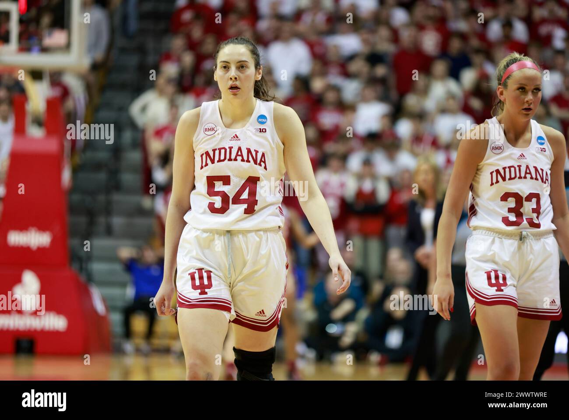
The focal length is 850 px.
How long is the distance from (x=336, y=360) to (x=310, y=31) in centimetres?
623

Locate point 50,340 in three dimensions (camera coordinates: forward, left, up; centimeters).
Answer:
(1021, 282, -157)

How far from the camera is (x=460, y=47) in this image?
1437 centimetres

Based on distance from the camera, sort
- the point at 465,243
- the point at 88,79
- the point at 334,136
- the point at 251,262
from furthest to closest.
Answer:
the point at 88,79
the point at 334,136
the point at 465,243
the point at 251,262

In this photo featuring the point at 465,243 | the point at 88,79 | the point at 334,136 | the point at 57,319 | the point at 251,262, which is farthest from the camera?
the point at 88,79

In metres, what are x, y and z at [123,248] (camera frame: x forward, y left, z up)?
(12.07, 2.29, -0.55)

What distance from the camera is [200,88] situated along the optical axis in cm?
1344

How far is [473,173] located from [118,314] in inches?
334

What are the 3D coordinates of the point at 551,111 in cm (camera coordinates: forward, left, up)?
(1320, -415, 153)

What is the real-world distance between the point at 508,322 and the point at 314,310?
22.7 ft

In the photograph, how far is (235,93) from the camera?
15.4 feet

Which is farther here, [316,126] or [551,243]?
[316,126]

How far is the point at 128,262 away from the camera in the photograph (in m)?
11.4

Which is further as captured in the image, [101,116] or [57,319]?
[101,116]

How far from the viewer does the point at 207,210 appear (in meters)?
4.66

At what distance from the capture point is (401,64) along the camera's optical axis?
560 inches

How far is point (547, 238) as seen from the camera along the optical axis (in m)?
4.84

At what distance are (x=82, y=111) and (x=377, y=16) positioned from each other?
5409mm

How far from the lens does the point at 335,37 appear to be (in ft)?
48.3

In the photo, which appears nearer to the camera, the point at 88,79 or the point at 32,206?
the point at 32,206

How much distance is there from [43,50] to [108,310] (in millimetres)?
3883

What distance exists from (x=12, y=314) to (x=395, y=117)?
22.2ft

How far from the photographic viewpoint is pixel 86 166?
14.6 m
